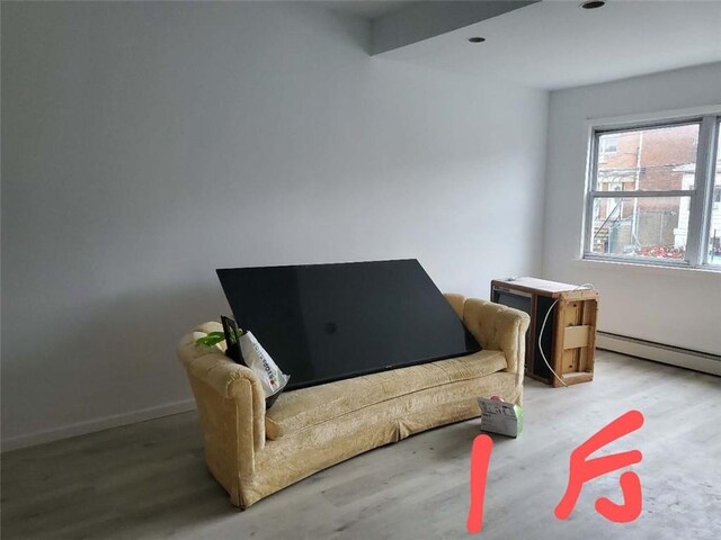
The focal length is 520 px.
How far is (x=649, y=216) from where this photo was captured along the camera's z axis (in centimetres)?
434

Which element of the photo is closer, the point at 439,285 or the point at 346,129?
the point at 346,129

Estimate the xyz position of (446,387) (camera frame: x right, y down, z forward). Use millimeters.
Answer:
(472, 645, 2844)

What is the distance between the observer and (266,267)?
10.1 feet

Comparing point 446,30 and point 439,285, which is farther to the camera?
point 439,285

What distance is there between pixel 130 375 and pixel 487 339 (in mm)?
2114

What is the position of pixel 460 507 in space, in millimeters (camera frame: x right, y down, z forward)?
(416, 994, 2164)

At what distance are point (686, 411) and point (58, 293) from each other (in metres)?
3.69

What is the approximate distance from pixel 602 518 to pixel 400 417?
99 cm

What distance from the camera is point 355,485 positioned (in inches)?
92.0

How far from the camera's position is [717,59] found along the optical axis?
12.0 feet

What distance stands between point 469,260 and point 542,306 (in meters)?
0.90

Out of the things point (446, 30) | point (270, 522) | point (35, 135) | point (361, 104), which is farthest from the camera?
point (361, 104)

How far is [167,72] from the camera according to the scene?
2.86 meters

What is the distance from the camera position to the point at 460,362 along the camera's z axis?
2969 mm

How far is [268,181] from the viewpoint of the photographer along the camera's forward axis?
10.8 ft

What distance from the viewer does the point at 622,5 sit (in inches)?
104

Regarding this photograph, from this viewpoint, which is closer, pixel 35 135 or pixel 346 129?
pixel 35 135

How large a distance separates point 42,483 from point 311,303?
1527mm

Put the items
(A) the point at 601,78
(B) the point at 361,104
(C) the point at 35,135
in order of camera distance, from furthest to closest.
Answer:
1. (A) the point at 601,78
2. (B) the point at 361,104
3. (C) the point at 35,135

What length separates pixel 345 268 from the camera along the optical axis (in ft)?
10.7

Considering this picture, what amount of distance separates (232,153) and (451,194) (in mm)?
1869

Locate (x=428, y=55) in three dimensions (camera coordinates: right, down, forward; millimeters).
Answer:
(469, -1477, 3570)
